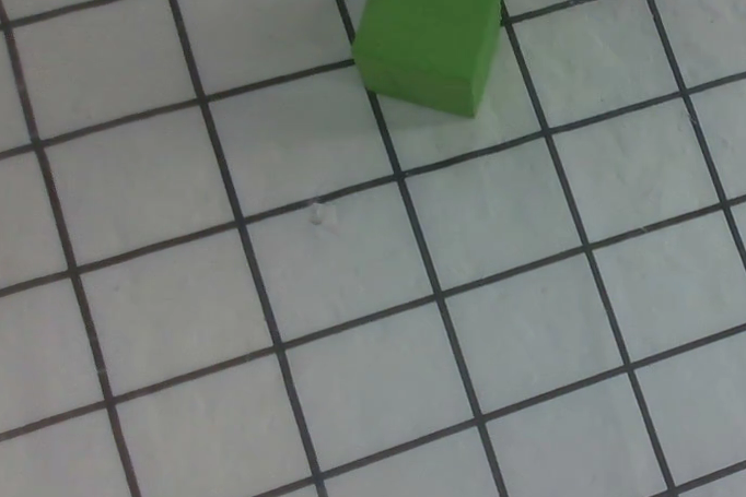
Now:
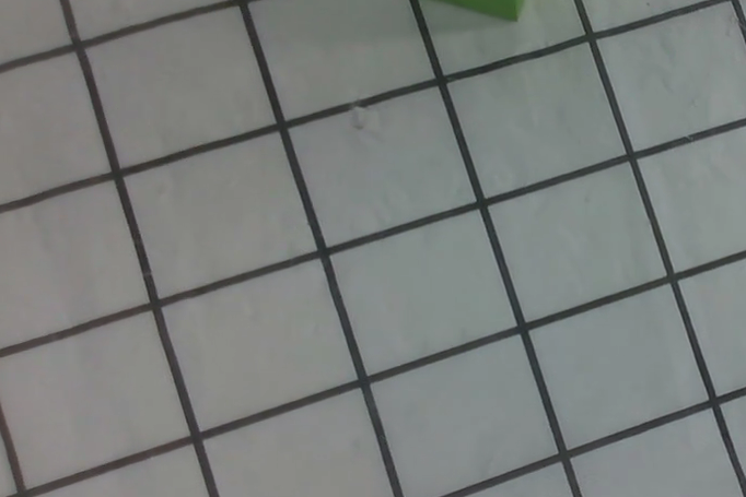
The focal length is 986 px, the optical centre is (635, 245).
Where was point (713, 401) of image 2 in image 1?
[672, 491]
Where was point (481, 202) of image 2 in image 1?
[438, 295]
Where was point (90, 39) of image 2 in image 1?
[49, 139]
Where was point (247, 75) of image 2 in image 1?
[207, 173]
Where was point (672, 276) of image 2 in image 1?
[628, 366]
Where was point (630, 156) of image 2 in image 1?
[586, 248]
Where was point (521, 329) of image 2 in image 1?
[477, 421]
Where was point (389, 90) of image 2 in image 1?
[348, 186]
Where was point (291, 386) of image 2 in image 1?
[244, 484]
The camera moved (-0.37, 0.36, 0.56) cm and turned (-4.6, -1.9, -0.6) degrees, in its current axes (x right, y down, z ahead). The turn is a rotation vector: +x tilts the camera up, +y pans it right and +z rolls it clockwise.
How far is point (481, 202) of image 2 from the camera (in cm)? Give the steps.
In image 1: (438, 295)
Lens distortion: small
Corrected for the turn = (438, 295) rotated by (4.6, 1.9, 0.6) degrees = (472, 214)
Shift in y = 214 - 202 = 12 px
Pixels from centre = 214 - 245 = -31 px
Depth = (focal length * move down - pixels from centre * move ahead) / shift = (986 * 0.36 - (-31) * 0.56) / 12 = (354.96 - (-17.36)) / 12 = 372.32 / 12 = 31.0 cm
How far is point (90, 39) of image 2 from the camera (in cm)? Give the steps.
In image 1: (49, 139)
Lens distortion: small
Corrected for the turn = (49, 139) rotated by (4.6, 1.9, 0.6) degrees = (87, 55)
Shift in y = 55 - 39 = 16 px
Pixels from centre = 55 - 245 = -190 px
Depth = (focal length * move down - pixels from centre * move ahead) / shift = (986 * 0.36 - (-190) * 0.56) / 16 = (354.96 - (-106.4)) / 16 = 461.36 / 16 = 28.8 cm
